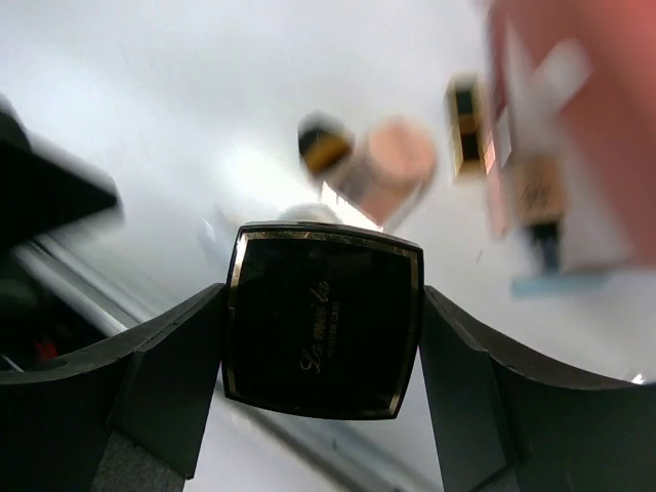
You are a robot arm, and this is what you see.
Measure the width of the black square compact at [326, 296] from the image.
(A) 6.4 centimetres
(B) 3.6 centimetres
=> A
